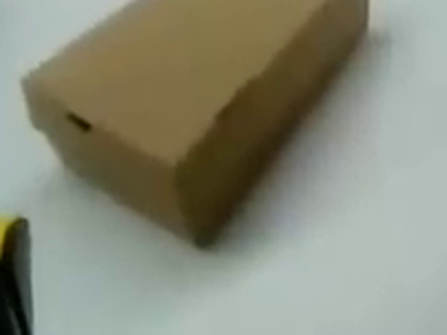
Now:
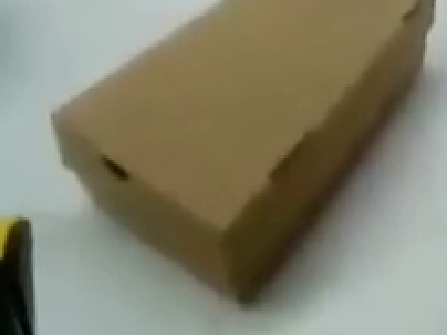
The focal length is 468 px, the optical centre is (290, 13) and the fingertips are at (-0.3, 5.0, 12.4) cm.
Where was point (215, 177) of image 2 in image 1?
[166, 123]
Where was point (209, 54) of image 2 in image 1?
[162, 18]
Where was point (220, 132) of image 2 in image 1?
[171, 83]
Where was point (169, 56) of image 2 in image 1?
[127, 22]
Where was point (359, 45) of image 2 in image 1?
[301, 3]
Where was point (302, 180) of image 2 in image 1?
[244, 123]
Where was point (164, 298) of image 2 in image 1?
[130, 246]
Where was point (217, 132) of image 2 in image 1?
[169, 83]
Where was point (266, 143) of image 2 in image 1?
[213, 91]
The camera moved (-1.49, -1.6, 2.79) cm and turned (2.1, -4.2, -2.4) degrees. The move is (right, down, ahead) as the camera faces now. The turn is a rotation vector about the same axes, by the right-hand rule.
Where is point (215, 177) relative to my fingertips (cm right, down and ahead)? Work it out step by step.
Same point in image 1: (166, 123)
Lens distortion: too large to triangulate
Depth ≈ 23.1 cm
Right of the camera ≈ -3.9 cm
Down from the camera ≈ 8.5 cm
Offset = (right, down, depth) - fingertips = (-3.9, 8.5, 23.1) - (-0.3, 5.0, 12.4) = (-3.6, 3.5, 10.7) cm
Between the fingers? no
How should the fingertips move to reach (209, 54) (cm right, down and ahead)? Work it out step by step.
Same point in image 1: (162, 18)
Lens distortion: small
With the camera's turn undone = (162, 18) rotated by (-2.1, 4.2, 2.4) degrees = (198, 30)
Shift in y = 30 - 54 = -24 px
Pixels from centre = 30 - 13 = 17 px
Depth = (focal length · move down - pixels from centre · move ahead) / shift = (468 · (-1.6) - 17 · 2.79) / (-24) = (-748.8 - 47.43) / (-24) = -796.23 / (-24) = 33.2 cm
Right of the camera ≈ -5.9 cm
Down from the camera ≈ 2.9 cm
Offset = (right, down, depth) - fingertips = (-5.9, 2.9, 33.2) - (-0.3, 5.0, 12.4) = (-5.6, -2.1, 20.8) cm
Between the fingers? no
